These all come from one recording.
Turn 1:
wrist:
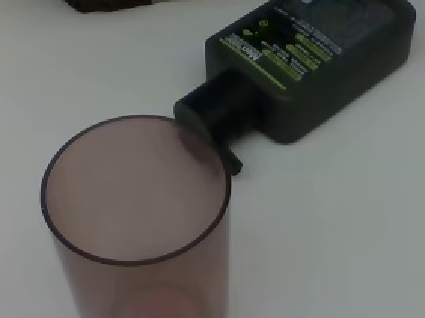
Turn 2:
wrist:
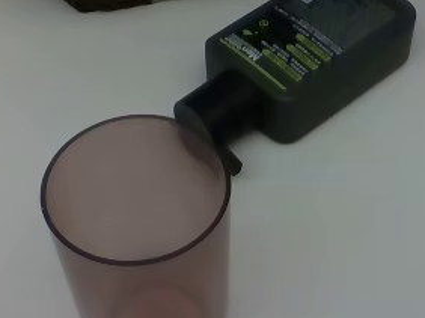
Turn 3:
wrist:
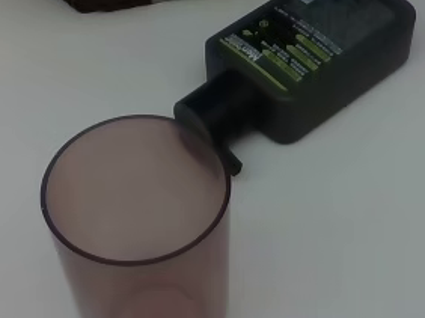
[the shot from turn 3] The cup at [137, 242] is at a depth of 15.5 in.
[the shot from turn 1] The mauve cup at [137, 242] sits 15.5 in from the camera.
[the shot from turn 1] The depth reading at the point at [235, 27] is 18.5 in.
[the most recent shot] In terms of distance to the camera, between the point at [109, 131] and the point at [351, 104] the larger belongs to the point at [351, 104].
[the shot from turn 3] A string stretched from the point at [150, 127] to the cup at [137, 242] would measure 2.4 in.
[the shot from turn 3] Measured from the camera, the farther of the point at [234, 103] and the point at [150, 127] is the point at [234, 103].
